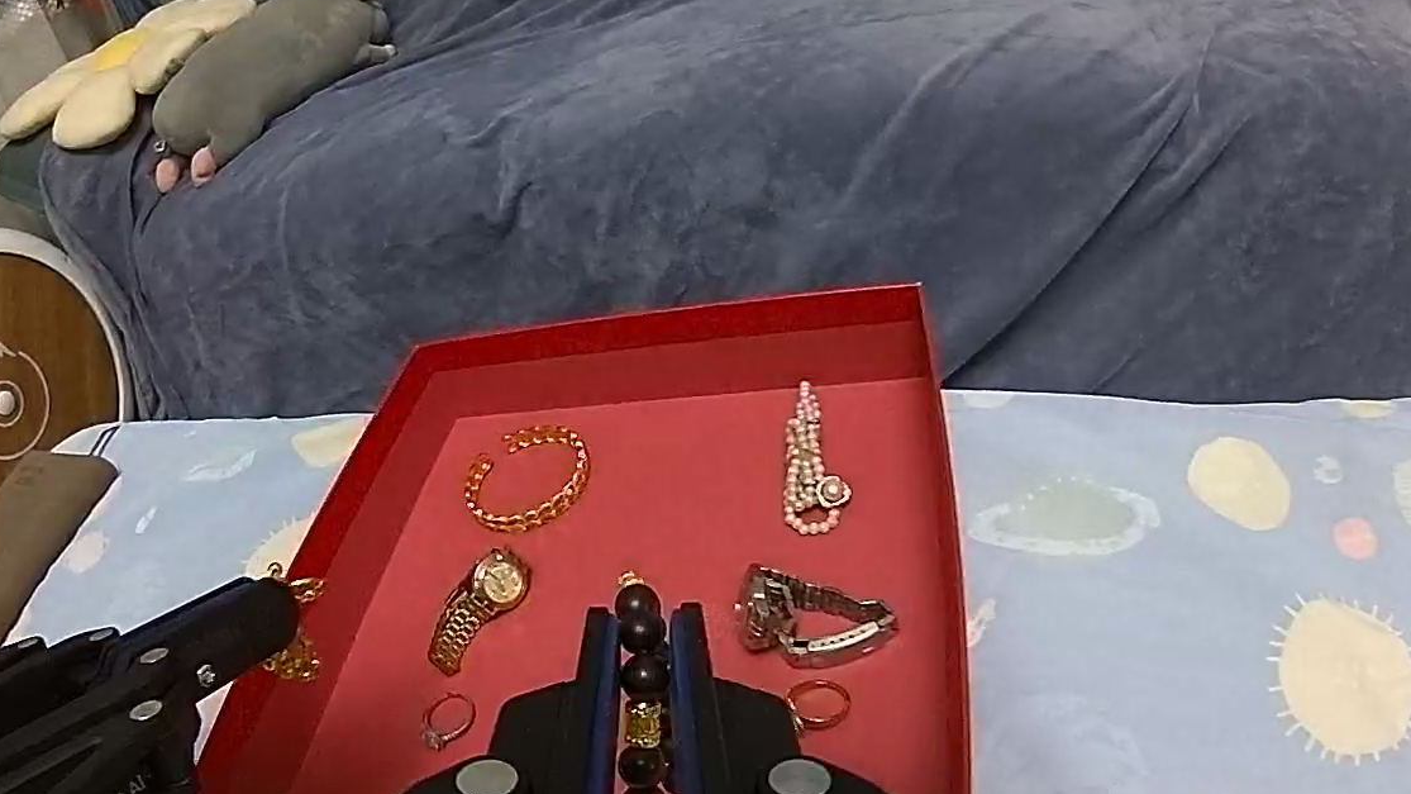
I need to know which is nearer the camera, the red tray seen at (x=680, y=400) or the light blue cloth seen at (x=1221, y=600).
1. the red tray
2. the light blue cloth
2
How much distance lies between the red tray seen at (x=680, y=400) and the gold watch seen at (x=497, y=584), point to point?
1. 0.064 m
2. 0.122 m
2
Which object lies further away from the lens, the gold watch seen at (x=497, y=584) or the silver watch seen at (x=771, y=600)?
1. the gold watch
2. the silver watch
1
